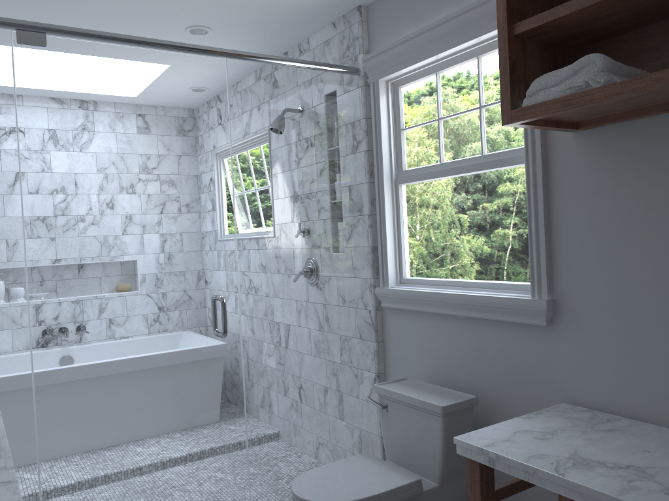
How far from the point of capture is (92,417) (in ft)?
16.1

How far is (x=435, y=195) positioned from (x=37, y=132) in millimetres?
10156

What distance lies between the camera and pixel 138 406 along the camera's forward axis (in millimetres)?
5099

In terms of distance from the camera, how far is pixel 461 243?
1431 centimetres

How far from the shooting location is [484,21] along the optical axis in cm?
224

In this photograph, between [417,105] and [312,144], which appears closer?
[312,144]

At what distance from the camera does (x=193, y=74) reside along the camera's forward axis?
6896 mm

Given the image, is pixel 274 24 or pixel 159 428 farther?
pixel 159 428

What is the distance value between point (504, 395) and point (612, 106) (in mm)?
1185

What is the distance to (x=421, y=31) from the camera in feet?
8.27

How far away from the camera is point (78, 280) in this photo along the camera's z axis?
6.05 metres

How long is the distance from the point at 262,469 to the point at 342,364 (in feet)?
3.80

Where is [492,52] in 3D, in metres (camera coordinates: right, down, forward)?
(0.64, -0.81, 2.35)

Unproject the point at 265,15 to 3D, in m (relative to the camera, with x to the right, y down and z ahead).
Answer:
(-0.35, -1.21, 2.98)

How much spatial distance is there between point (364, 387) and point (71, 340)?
2.92 metres

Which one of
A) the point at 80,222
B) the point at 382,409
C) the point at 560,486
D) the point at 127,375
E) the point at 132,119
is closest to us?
the point at 560,486

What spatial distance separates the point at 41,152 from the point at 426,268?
10043mm

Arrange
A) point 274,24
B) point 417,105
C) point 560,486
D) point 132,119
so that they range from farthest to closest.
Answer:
point 417,105 → point 132,119 → point 274,24 → point 560,486

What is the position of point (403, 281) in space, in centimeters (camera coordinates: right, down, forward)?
(34, 15, 285)

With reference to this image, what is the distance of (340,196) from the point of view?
6.25 meters

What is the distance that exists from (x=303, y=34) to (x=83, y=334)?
3994 mm

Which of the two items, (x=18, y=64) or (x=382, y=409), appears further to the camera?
(x=18, y=64)

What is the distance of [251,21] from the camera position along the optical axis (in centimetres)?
304
